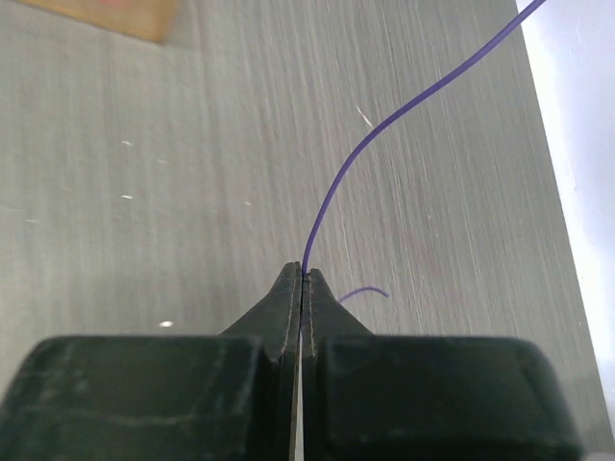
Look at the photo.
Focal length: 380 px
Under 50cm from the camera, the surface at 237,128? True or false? True
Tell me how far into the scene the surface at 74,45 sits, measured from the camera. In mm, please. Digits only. 228
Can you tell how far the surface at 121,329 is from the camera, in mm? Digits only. 213
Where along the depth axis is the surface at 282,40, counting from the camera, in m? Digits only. 0.310
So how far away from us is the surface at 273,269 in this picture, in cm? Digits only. 26.8
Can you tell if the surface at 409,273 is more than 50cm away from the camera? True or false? False
